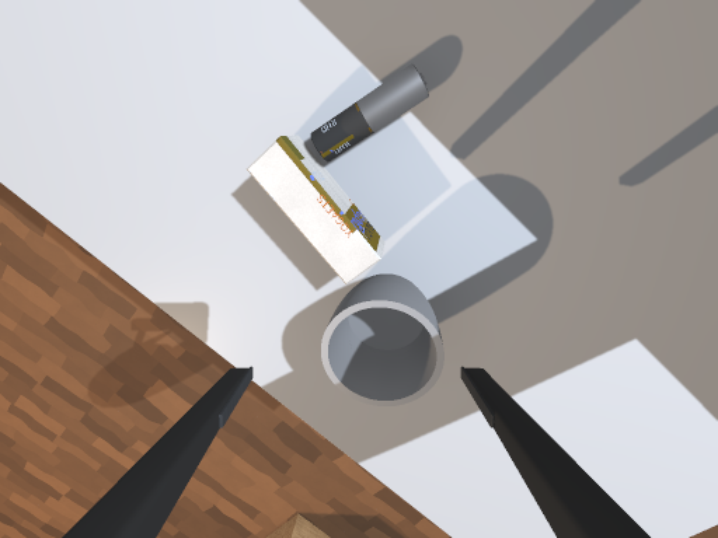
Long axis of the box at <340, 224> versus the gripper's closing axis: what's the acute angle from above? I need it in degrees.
50°
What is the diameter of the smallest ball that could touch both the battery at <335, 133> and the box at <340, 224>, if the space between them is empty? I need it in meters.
0.004 m
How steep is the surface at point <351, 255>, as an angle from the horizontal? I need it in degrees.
0°
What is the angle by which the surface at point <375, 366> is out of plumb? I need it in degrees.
7°
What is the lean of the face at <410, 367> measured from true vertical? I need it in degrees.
5°
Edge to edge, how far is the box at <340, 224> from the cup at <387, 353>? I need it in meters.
0.005 m
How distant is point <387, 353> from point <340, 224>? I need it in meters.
0.075 m
